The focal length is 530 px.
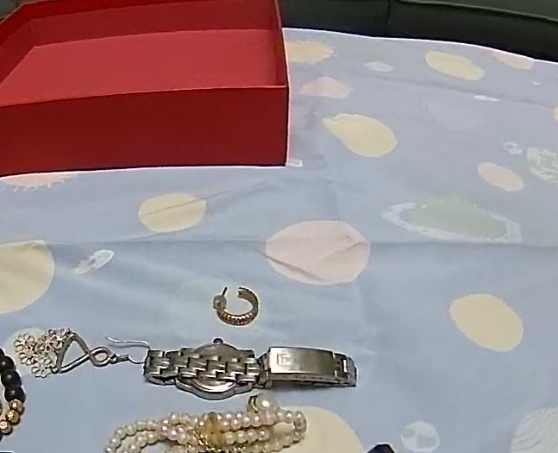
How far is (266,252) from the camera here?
0.796 ft

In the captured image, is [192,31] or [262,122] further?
[192,31]

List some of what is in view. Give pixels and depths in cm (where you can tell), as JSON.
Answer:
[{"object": "pearl bracelet", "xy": [163, 436]}, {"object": "silver watch", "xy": [250, 367], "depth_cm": 19.2}, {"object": "empty red box", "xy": [103, 130], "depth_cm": 27.8}, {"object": "gold hoop earring", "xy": [238, 304]}]

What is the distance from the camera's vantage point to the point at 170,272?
0.759 ft

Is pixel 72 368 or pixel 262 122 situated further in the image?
pixel 262 122

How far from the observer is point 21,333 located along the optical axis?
0.202m

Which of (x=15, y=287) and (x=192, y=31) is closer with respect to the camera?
(x=15, y=287)

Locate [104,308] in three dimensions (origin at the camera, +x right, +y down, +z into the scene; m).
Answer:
(-0.073, 0.034, 0.214)

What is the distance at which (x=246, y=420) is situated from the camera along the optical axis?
16.6 centimetres

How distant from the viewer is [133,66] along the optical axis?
41.3 centimetres

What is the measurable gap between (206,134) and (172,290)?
9.8 centimetres

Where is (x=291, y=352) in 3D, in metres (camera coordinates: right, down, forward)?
(0.005, 0.046, 0.192)

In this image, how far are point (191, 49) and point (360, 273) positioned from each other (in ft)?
0.940

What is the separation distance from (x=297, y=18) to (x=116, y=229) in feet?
2.578

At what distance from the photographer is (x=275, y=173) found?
29.2 cm

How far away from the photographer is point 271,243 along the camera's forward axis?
247 millimetres

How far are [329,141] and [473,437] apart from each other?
0.641 ft

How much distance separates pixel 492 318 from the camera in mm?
216
